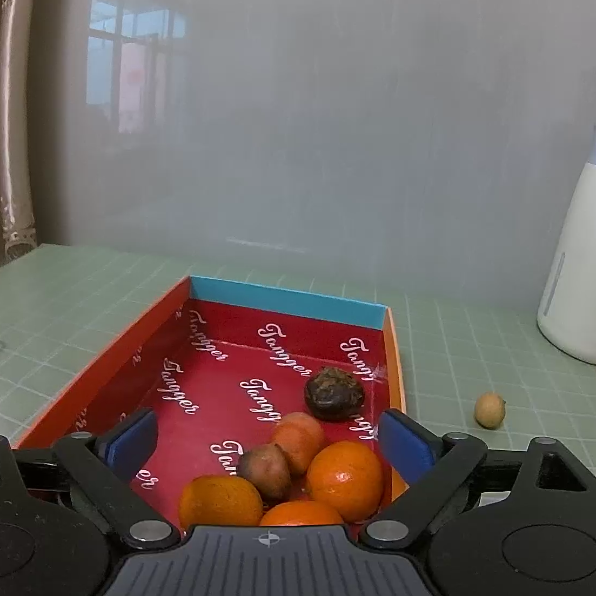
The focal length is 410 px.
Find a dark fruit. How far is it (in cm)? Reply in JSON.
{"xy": [334, 393], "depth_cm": 26.7}
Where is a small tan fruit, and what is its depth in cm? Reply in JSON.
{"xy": [490, 408], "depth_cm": 26.2}
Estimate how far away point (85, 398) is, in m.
0.207
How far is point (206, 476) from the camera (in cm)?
17.9
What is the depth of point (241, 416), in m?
0.271
